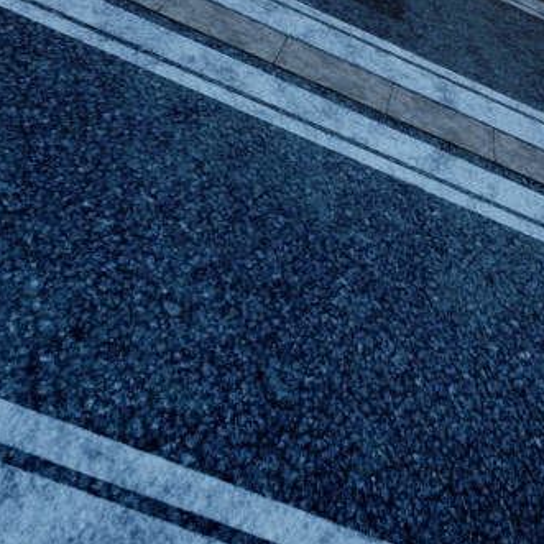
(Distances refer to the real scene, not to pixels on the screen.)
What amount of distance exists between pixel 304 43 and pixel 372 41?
93cm

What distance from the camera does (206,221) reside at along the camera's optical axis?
386 cm

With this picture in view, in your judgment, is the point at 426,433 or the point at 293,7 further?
the point at 293,7

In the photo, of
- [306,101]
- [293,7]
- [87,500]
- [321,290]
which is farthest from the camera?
[293,7]

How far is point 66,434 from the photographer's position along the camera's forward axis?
2962 mm

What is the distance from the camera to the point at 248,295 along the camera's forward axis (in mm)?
3652

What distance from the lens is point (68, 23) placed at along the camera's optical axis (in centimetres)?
450

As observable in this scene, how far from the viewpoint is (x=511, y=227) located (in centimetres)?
477

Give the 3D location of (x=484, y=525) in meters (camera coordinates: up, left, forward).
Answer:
(-1.46, -1.27, 3.32)

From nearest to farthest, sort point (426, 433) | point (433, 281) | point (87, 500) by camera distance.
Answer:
point (87, 500)
point (426, 433)
point (433, 281)

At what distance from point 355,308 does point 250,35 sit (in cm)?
310

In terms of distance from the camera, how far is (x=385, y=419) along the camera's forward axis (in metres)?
3.48

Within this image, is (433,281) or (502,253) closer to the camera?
(433,281)

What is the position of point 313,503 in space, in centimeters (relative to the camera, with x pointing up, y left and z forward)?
(-123, -24, 312)

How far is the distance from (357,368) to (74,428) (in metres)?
1.70

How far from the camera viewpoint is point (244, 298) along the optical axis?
363 centimetres

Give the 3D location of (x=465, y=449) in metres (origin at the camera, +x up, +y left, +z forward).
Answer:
(-1.11, -1.26, 3.53)

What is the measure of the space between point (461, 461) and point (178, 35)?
169 inches

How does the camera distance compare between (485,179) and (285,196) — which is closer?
(285,196)

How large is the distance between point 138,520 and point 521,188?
14.6ft

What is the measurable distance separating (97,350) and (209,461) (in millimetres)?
875

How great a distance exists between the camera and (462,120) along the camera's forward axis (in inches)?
214

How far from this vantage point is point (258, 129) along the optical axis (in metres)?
4.49
